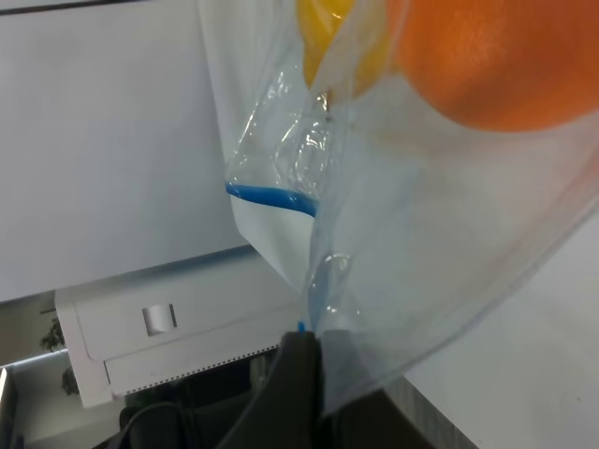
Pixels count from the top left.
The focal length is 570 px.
Compute the depth difference, the surface at x=275, y=281 minus the surface at x=434, y=330. Answer in millimeters. Format: JSON -> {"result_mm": 1089}
For my depth test, please say which of the surface at x=225, y=405 and the surface at x=149, y=357 is the farther object. Format: JSON -> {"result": "surface at x=149, y=357"}
Could you figure out which of the surface at x=457, y=155 and the surface at x=203, y=66 is farther away? Format: JSON -> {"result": "surface at x=203, y=66"}
I need to know if the surface at x=156, y=229 is closer than 1600 millimetres to the camera. Format: JSON -> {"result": true}
